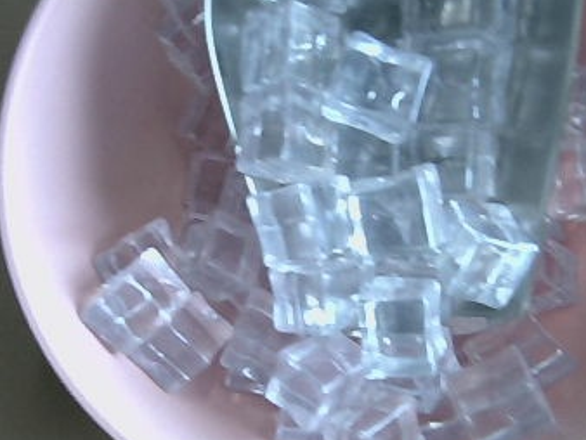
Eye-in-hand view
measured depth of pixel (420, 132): 0.233 meters.
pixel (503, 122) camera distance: 0.234 meters.
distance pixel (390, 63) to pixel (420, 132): 0.022 meters.
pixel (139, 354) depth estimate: 0.251 meters.
